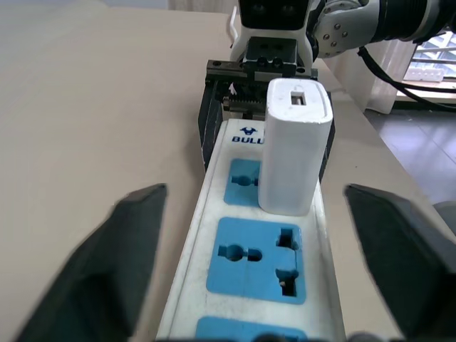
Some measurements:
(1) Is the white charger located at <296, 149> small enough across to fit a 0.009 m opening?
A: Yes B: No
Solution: B
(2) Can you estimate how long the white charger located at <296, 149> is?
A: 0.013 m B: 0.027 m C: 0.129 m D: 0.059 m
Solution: D
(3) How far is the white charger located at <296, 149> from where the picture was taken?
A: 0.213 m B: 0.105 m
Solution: B
